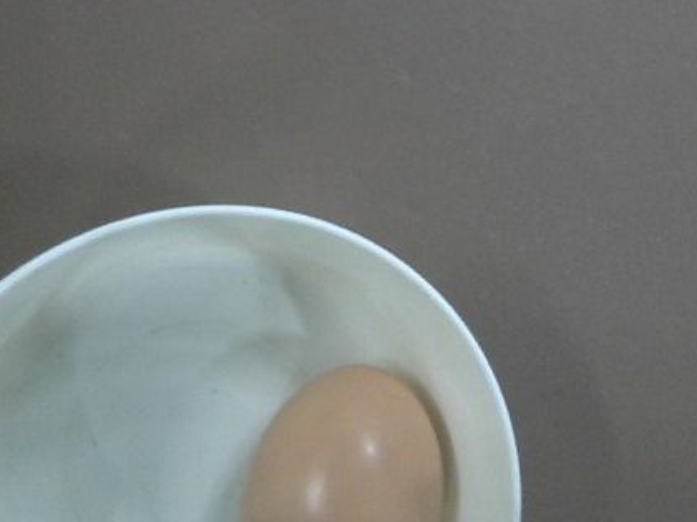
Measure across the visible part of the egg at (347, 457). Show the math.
Actual size ≈ 4.0 cm
Edge pixels: (254, 457), (440, 457)
Size in pixels = 440 - 254 = 186 px
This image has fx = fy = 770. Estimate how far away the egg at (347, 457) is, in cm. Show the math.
Distance from the camera = focal length * actual size / size in pixels = 770 * 4.0 / 186 = 16.6 cm
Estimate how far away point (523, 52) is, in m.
0.21
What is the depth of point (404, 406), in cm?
17.1
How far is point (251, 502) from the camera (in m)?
0.16
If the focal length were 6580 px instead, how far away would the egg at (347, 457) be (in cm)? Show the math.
Distance from the camera = focal length * actual size / size in pixels = 6580 * 4.0 / 186 = 141.5 cm
